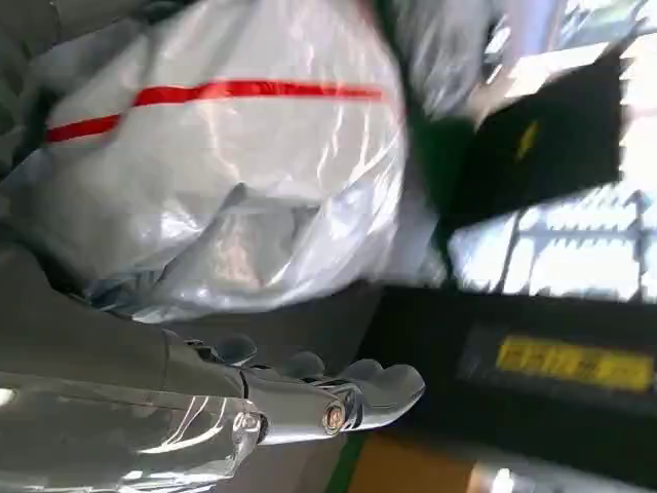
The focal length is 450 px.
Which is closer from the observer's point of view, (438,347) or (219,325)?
(219,325)

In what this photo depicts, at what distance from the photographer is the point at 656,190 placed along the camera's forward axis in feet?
6.26

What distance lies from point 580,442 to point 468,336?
0.11 meters

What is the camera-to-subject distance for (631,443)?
274 mm

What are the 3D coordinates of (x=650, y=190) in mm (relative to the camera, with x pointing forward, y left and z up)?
(1921, -1354, 236)

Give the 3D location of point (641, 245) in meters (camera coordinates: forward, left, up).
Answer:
(1.860, -1.275, 0.002)

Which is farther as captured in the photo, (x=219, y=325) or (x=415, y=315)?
(x=415, y=315)

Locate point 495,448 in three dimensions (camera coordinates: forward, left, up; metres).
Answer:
(0.303, -0.112, -0.136)

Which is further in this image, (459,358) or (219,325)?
(459,358)

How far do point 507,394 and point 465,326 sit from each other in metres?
0.07

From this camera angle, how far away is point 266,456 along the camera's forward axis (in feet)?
0.98

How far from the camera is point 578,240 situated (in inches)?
76.16

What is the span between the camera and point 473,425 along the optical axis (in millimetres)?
317

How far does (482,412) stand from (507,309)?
3.66 inches

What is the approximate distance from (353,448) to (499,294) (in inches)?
8.12

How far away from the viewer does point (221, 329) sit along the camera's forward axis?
10.29 inches

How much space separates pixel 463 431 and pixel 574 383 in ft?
0.27

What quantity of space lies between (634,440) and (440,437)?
0.12 m

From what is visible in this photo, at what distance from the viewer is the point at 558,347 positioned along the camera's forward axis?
33.2 centimetres

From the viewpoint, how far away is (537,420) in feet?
0.99

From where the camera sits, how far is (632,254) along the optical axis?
185.3 cm
